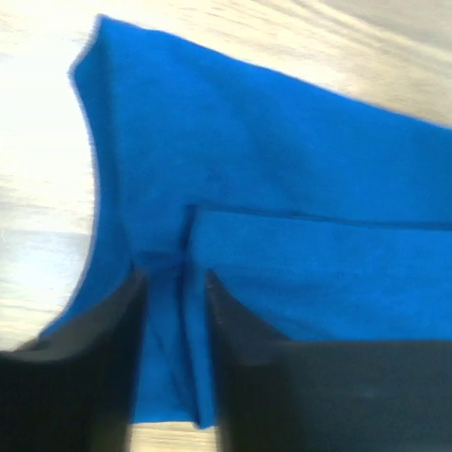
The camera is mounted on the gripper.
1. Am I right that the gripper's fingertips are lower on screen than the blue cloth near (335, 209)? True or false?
True.
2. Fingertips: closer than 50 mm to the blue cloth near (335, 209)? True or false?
False.
